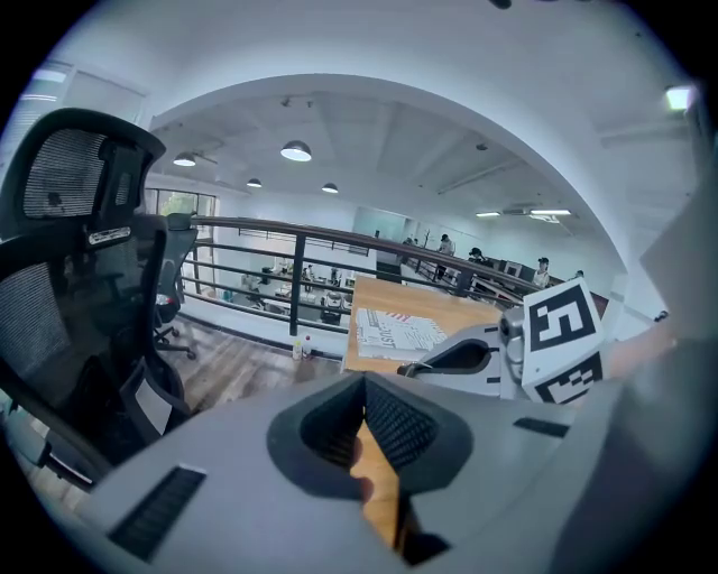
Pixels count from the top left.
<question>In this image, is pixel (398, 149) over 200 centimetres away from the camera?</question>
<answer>Yes</answer>
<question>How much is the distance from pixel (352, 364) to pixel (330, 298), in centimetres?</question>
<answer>Approx. 393.8 centimetres</answer>
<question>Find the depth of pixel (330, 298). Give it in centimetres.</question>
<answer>Approx. 420.1 centimetres</answer>
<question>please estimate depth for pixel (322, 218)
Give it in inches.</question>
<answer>Approx. 221.9 inches</answer>
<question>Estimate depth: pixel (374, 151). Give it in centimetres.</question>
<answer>Approx. 380.1 centimetres</answer>
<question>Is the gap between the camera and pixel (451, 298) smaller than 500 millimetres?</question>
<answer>No</answer>
